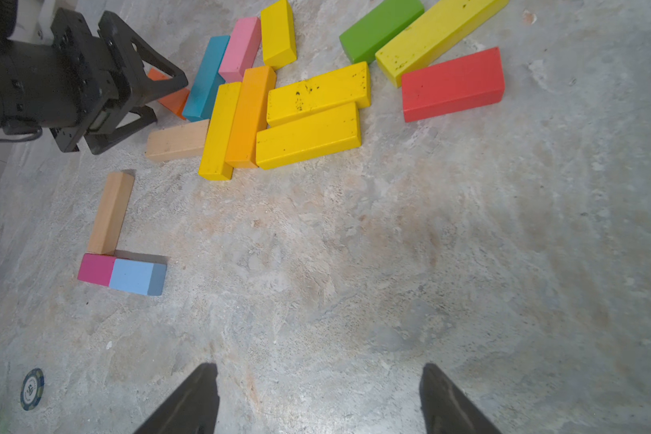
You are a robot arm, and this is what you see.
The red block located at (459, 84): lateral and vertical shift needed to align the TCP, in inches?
right by 3.7, then up by 3.3
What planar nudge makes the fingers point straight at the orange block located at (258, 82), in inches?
left by 2.2, then up by 3.2
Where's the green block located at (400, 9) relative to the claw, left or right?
right
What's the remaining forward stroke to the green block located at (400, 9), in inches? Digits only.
7.7
